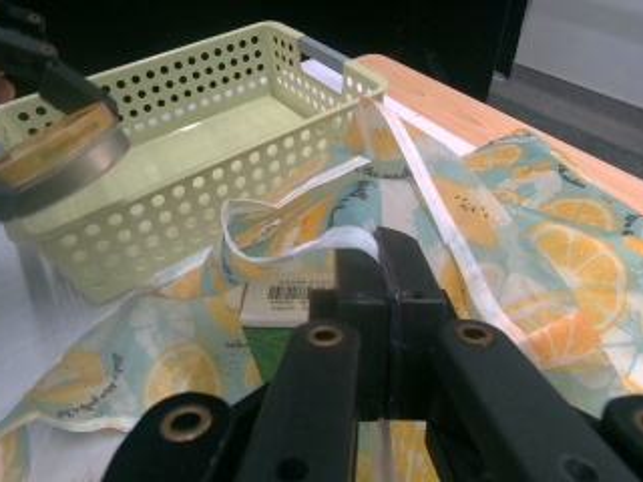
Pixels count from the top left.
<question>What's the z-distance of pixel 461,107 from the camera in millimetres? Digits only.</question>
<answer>508</answer>
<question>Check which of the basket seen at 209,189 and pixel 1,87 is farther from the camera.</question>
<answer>basket seen at 209,189</answer>
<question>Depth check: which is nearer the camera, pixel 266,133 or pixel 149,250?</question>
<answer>pixel 149,250</answer>
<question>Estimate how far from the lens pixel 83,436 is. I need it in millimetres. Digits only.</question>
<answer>262</answer>
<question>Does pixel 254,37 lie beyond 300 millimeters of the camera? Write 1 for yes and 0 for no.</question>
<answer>1</answer>
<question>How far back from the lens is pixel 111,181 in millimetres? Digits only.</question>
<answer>433</answer>
